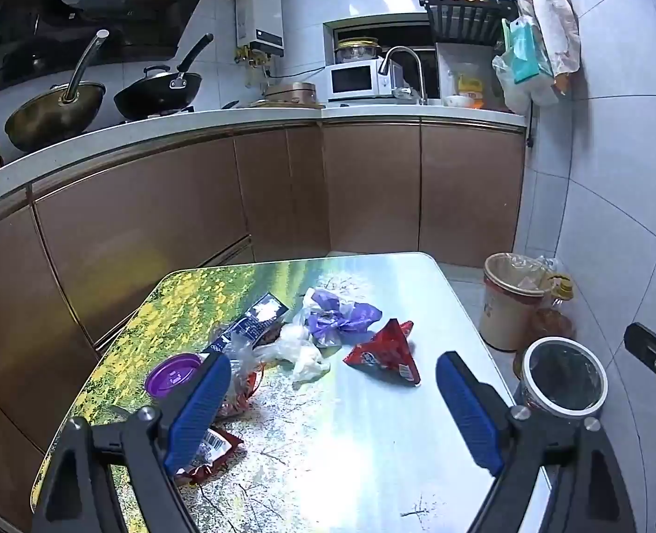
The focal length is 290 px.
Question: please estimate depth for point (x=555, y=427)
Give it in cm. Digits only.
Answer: 5.4

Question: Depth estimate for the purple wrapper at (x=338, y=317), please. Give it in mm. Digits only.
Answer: 362

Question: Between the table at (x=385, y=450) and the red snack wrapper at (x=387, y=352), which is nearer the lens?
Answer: table

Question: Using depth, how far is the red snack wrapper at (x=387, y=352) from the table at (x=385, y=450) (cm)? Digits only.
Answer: 10.5

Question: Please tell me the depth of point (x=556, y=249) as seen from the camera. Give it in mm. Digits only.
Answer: 861

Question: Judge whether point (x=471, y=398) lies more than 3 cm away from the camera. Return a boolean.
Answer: true

